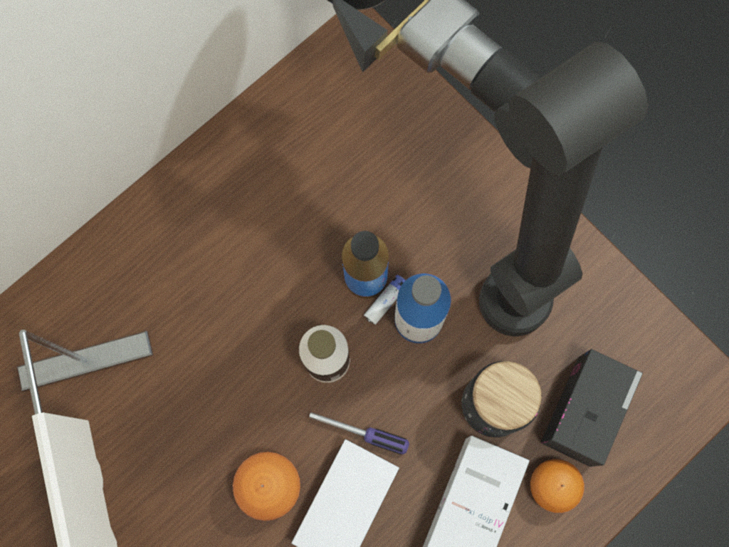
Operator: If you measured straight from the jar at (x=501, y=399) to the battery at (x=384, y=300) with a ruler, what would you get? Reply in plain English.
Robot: Roughly 7.9 inches.
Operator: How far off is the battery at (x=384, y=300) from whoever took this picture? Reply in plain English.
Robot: About 43.8 inches.
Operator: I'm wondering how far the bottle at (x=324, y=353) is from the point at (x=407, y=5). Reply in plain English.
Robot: roughly 44.8 inches
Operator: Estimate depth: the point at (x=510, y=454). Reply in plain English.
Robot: That's 40.2 inches.
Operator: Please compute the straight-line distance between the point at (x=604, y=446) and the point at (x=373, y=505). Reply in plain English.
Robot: Just about 10.4 inches.
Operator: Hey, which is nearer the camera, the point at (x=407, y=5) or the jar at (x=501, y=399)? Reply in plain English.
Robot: The closer one is the jar at (x=501, y=399).
